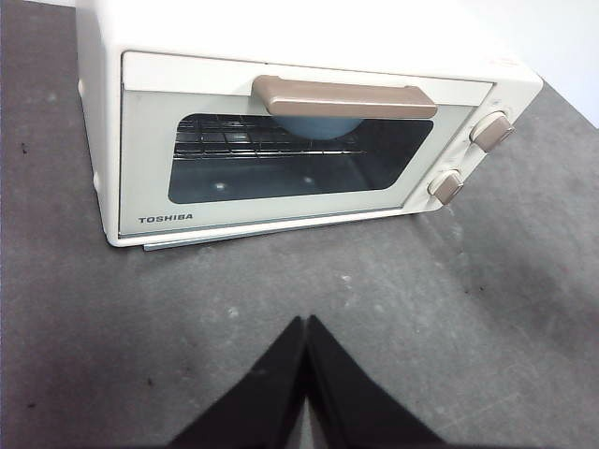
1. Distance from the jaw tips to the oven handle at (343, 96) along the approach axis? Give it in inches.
7.1 in in the pointing direction.
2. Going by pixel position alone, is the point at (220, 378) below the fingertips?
Yes.
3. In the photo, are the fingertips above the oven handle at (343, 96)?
No.
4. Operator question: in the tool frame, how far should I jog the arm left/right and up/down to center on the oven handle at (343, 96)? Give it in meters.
Shift 0.023 m to the right and 0.052 m up.
